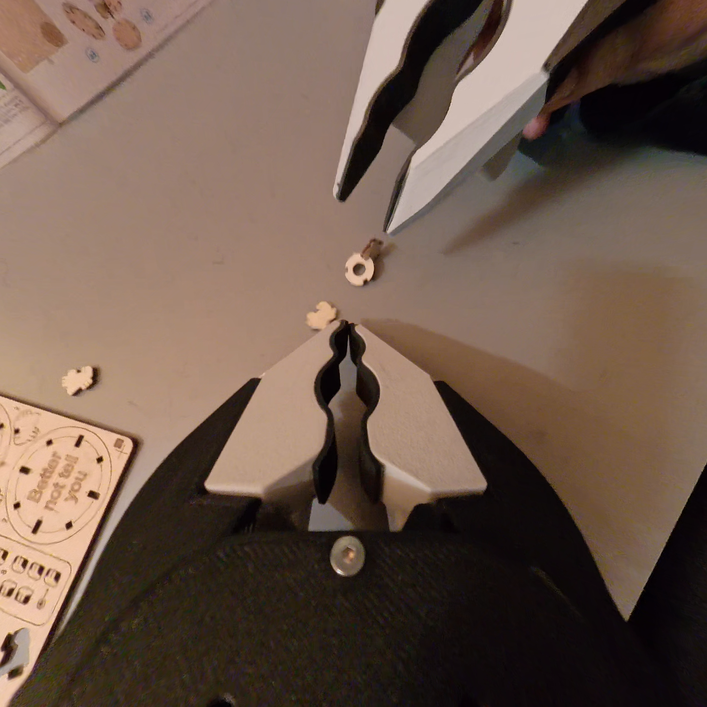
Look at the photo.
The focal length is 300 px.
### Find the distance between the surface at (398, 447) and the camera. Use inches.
~2.9in

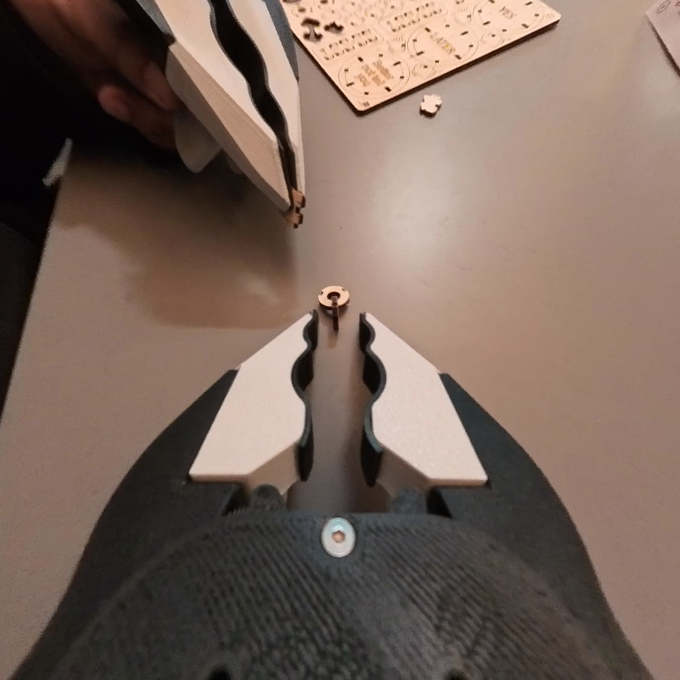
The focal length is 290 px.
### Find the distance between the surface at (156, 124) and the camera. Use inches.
~6.4in

